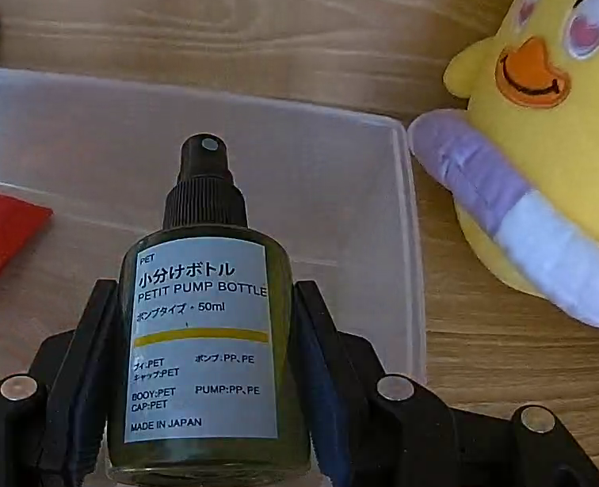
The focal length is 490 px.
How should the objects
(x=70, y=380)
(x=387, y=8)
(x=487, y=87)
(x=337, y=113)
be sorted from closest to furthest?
(x=70, y=380)
(x=337, y=113)
(x=487, y=87)
(x=387, y=8)

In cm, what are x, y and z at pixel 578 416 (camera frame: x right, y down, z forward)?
(13.1, 8.2, 19.0)

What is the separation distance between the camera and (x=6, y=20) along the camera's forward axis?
25.4 centimetres

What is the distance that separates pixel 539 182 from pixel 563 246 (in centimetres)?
2.6

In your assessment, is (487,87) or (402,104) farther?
(402,104)

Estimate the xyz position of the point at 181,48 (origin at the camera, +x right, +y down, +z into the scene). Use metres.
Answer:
(-0.070, -0.119, 0.276)

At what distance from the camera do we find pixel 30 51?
0.272 meters

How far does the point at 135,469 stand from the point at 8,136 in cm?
18.3

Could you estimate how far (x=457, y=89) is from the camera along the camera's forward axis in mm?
264

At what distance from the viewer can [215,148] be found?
13.3 centimetres

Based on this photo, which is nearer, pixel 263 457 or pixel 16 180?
pixel 263 457

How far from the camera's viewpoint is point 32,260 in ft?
0.649

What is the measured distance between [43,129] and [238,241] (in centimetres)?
14.1

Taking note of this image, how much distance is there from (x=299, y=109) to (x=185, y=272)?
0.102m

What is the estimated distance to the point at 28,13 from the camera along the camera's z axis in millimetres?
252

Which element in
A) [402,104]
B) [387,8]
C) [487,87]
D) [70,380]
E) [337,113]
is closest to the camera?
[70,380]

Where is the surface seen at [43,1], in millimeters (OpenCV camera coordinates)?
(-156, -150, 247)

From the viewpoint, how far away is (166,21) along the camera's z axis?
26.2 cm

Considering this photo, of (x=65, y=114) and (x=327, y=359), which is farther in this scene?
(x=65, y=114)

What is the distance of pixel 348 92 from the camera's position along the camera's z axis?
29.8 centimetres

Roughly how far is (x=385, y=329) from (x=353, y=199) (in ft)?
0.240

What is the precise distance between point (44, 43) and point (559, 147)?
11.78 inches

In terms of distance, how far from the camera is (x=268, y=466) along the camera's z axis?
7.9cm
